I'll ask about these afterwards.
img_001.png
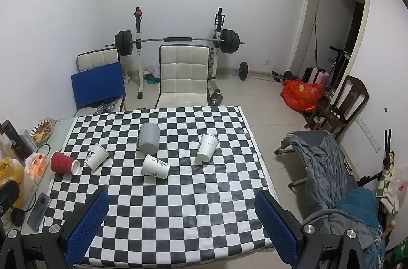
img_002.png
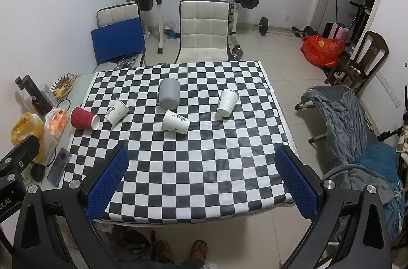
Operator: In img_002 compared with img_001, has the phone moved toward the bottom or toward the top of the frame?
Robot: toward the top
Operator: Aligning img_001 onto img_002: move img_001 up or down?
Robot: up
